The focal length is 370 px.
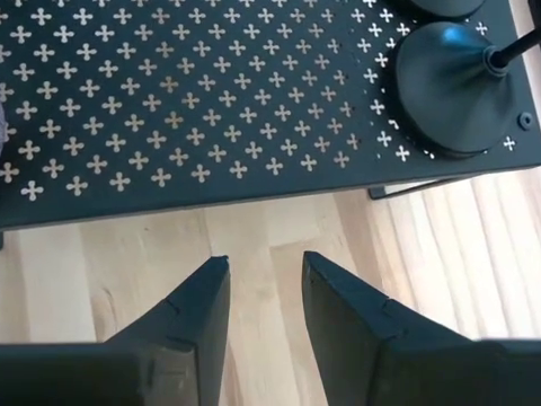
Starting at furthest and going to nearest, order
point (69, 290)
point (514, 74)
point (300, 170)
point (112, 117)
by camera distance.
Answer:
point (69, 290) → point (514, 74) → point (300, 170) → point (112, 117)

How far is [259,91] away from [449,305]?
27.6 cm

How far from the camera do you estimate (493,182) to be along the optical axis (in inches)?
14.77

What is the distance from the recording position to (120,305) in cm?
25.4

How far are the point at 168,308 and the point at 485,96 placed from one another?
0.175 m

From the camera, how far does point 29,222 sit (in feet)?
0.413

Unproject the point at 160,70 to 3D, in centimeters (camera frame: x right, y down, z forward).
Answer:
(-4.6, -5.6, 15.0)

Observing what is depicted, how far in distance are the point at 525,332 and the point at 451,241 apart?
11.0cm

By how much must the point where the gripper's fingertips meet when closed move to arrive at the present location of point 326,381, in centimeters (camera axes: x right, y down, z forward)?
(1.3, 2.3, -2.2)

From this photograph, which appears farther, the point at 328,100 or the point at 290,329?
the point at 290,329

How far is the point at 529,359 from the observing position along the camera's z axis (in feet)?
0.124

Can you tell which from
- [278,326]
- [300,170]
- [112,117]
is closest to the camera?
[112,117]

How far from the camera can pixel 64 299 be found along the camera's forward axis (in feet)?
0.797

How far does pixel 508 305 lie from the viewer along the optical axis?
358 mm

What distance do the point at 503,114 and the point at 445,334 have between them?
0.158m

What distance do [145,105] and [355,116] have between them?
0.309 feet

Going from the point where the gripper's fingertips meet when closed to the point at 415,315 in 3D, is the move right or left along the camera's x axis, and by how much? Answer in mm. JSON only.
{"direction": "right", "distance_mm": 27}

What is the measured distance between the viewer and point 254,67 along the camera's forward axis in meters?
0.163

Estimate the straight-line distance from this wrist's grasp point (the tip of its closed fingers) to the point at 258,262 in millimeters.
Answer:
184

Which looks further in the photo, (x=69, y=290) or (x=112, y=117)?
(x=69, y=290)

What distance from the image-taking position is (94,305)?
248 mm

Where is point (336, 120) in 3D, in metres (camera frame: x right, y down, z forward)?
(0.029, -0.038, 0.171)

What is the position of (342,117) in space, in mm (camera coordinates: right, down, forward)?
(32, -39, 172)

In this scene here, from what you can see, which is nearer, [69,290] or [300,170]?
[300,170]

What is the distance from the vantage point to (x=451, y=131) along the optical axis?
0.177 m

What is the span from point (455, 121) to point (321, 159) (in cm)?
6.6

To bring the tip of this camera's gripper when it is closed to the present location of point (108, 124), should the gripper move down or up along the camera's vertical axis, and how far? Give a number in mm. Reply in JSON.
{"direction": "up", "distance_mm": 51}
